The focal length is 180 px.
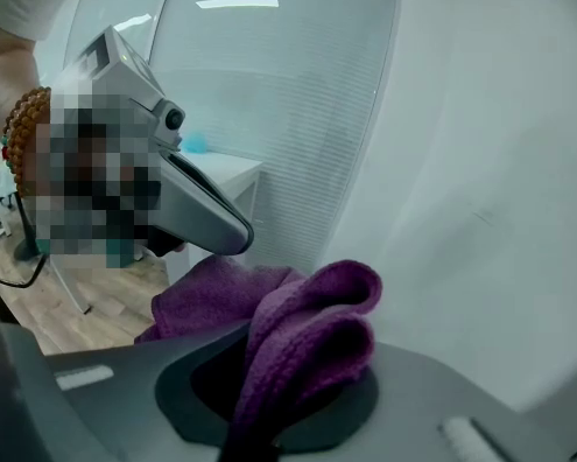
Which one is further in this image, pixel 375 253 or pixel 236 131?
pixel 375 253

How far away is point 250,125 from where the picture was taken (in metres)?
0.671

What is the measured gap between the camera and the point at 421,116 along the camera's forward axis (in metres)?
0.570

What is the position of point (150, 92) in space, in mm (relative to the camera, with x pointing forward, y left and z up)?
(87, 98, 103)

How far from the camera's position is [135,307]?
0.724 meters

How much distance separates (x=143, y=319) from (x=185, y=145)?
0.888 meters

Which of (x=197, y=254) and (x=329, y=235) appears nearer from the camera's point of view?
(x=197, y=254)

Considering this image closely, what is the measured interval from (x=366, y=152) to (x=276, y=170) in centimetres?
38.9

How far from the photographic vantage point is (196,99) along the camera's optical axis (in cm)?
62.4

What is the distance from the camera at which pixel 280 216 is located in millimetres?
838

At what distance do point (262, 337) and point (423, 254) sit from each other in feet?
2.377

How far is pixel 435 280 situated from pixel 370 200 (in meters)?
0.418

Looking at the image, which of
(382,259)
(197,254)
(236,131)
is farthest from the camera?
(382,259)

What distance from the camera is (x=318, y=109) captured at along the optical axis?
62.4cm

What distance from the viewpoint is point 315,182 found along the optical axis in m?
0.756

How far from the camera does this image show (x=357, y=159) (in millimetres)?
687

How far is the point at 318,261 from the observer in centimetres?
92.1

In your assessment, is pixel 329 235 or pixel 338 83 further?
pixel 329 235

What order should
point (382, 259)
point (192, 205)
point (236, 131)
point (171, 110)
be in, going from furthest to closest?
1. point (382, 259)
2. point (236, 131)
3. point (171, 110)
4. point (192, 205)

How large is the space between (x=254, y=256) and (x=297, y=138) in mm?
632

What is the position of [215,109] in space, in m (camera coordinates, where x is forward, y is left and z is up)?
(0.644, 0.313, 0.539)

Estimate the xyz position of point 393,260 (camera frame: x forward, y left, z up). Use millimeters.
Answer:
(749, -487, -135)

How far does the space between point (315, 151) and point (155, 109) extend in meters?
0.682
